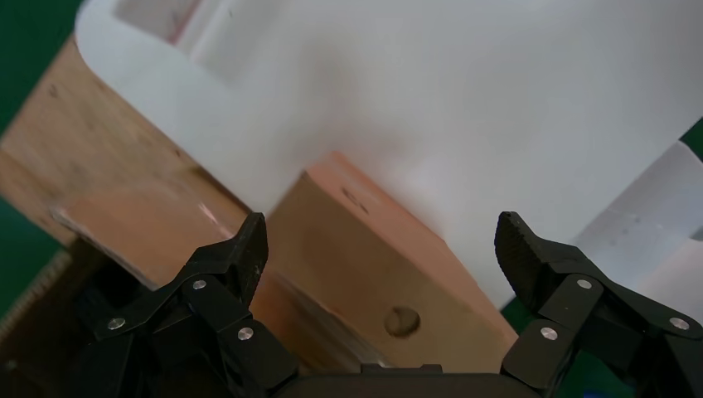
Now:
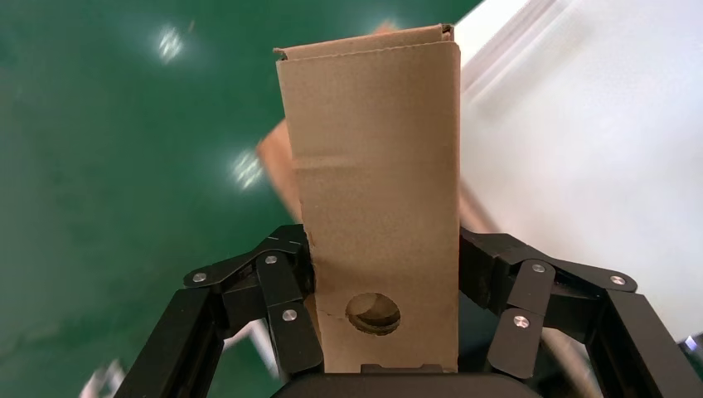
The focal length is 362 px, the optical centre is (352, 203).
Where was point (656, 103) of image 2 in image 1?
[426, 33]
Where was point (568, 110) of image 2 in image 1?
[324, 58]
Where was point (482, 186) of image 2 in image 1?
[240, 187]
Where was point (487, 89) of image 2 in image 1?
[205, 41]
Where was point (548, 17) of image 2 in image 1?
out of view
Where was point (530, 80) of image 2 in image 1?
[262, 18]
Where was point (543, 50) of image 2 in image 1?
out of view
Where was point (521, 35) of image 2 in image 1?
out of view
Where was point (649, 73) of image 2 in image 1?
out of view
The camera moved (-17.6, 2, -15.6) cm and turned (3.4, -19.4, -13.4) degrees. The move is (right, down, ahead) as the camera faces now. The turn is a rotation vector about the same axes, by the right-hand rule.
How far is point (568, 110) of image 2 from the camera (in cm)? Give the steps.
Match in image 1: (324, 58)
Lens distortion: small
With the camera's turn undone = (324, 58) rotated by (-3.4, 19.4, 13.4) degrees = (480, 88)
Shift in x = 480 − 568 = -88 px
Pixels from centre = 480 − 352 = 128 px
Depth = (focal length × move right − pixels from centre × move ahead) ÷ shift = (362 × (-17.6) − 128 × (-15.6)) ÷ (-88) = (-6371.2 − (-1996.8)) ÷ (-88) = -4374.4 ÷ (-88) = 49.7 cm
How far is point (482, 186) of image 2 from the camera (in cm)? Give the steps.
Match in image 1: (240, 187)
Lens distortion: small
With the camera's turn undone = (240, 187) rotated by (-3.4, 19.4, 13.4) degrees = (369, 198)
Shift in x = 369 − 482 = -113 px
Pixels from centre = 369 − 352 = 17 px
Depth = (focal length × move right − pixels from centre × move ahead) ÷ shift = (362 × (-17.6) − 17 × (-15.6)) ÷ (-113) = (-6371.2 − (-265.2)) ÷ (-113) = -6106 ÷ (-113) = 54.0 cm
